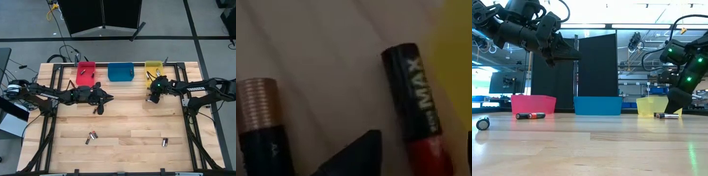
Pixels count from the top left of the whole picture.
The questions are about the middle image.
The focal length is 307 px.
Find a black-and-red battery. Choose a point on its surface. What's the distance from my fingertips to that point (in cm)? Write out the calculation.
Where the fingertips would meet: at (425, 143), depth: about 10.9 cm
Black-and-red battery: at (416, 113), depth: about 10.4 cm
Forward = object depth - fingertip depth = 10.4 - 10.9 = -0.5 cm
Right of the fingertips: about -0.3 cm
Down from the fingertips: about -1.1 cm
Straight-line distance = sqrt(forward^2 + right^2 + down^2) = sqrt((-0.5)^2 + (-0.3)^2 + (-1.1)^2) = 1.2 cm
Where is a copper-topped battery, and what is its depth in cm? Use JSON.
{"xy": [262, 133], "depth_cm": 9.4}
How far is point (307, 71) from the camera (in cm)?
11.1
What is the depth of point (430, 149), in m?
0.10
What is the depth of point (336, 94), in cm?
11.1
